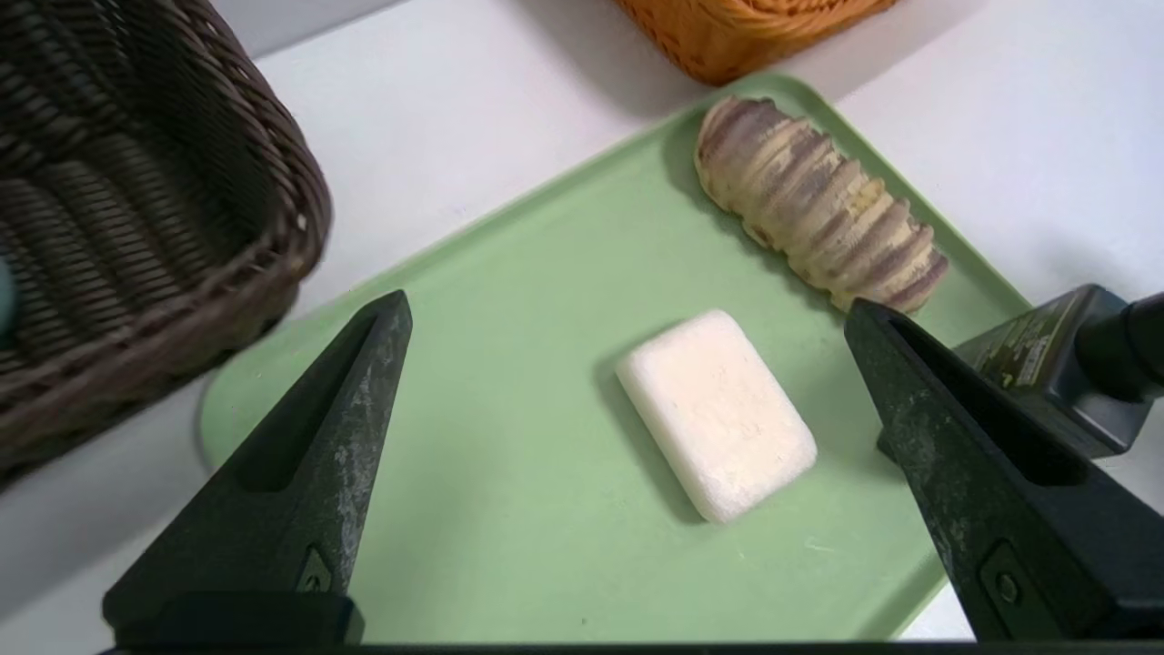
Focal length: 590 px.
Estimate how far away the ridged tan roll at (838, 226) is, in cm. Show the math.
Physical size ≈ 14.6 cm
Edges: (705, 118), (927, 298)
Size in the image = √((927 − 705)² + (298 − 118)²) = 286 px
Distance from the camera = focal length × physical size / size in the image = 590 × 14.6 / 286 = 30.1 cm
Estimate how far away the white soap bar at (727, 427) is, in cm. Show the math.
Physical size ≈ 8.4 cm
Edges: (668, 331), (769, 495)
Size in the image = √((769 − 668)² + (495 − 331)²) = 193 px
Distance from the camera = focal length × physical size / size in the image = 590 × 8.4 / 193 = 25.7 cm
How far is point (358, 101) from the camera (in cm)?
33.6
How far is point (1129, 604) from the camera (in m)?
0.061
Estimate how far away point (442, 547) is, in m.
0.253
